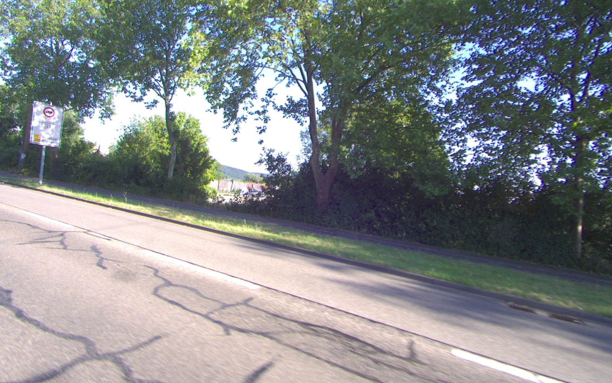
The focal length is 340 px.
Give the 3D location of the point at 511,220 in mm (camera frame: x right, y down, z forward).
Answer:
(8888, 1212, 14503)

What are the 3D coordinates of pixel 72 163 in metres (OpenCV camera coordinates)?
(-18.71, -2.11, 27.20)

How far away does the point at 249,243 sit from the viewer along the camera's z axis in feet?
32.4

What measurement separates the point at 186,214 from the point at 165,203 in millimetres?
6373

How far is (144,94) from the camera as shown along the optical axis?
24011 millimetres

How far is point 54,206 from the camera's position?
41.2 ft

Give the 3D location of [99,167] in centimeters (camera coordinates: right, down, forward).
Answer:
(-1577, -176, 2590)

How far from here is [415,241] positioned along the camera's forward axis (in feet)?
51.9

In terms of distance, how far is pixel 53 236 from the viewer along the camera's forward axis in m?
7.29

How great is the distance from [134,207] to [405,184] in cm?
1272

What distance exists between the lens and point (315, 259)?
869 cm

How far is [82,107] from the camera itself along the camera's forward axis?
26.3 m

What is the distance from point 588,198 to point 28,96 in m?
31.6

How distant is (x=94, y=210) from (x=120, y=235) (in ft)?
19.1

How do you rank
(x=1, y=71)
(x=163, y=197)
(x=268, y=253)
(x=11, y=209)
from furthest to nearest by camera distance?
1. (x=1, y=71)
2. (x=163, y=197)
3. (x=11, y=209)
4. (x=268, y=253)

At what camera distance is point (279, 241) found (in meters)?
10.2

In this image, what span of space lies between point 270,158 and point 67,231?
500 inches

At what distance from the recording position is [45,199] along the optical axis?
14538 millimetres

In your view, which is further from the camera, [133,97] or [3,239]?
[133,97]

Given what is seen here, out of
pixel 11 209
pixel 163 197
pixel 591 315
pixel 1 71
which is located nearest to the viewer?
pixel 591 315

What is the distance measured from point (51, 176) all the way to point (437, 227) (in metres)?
29.8

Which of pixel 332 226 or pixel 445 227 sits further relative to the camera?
pixel 332 226

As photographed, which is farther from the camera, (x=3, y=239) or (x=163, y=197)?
(x=163, y=197)
